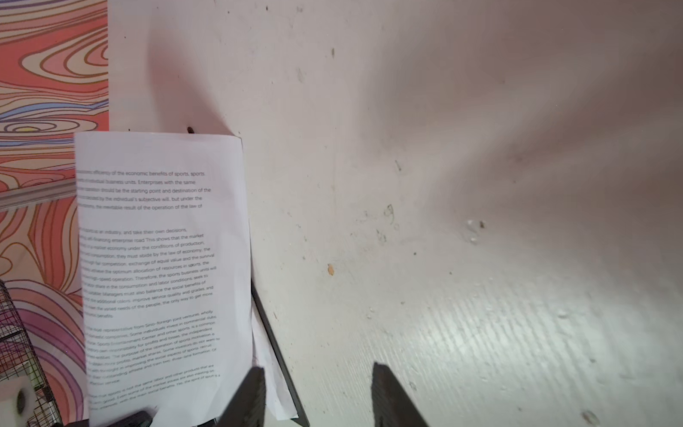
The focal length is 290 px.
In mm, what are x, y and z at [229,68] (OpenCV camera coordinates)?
(-80, -96, 200)

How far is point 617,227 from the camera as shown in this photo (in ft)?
0.298

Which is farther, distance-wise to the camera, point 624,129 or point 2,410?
point 2,410

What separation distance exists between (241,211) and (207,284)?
73 mm

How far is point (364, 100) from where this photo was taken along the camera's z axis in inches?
5.29

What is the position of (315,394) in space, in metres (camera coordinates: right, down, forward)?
(-0.024, 0.151, 0.256)

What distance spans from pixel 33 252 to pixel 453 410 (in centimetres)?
99.0

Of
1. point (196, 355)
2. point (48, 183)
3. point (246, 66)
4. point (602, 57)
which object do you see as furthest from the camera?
point (48, 183)

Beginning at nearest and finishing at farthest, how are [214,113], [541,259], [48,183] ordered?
1. [541,259]
2. [214,113]
3. [48,183]

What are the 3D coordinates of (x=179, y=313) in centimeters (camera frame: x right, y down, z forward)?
(-14.8, 8.5, 25.0)

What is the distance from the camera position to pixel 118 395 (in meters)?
0.248

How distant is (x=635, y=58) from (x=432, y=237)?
7.7 cm

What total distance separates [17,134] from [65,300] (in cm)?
40.3

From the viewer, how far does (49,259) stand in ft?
2.240

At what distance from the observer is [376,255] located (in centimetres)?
15.8

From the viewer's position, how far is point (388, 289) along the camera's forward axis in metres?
0.158

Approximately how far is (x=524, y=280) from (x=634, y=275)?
0.028 m

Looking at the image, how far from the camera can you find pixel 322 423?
0.263m

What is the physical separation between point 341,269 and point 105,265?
18.8cm

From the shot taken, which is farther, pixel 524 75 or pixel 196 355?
pixel 196 355

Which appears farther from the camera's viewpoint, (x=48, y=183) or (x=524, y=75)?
(x=48, y=183)

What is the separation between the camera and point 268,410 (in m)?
0.363

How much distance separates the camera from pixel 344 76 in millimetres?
138
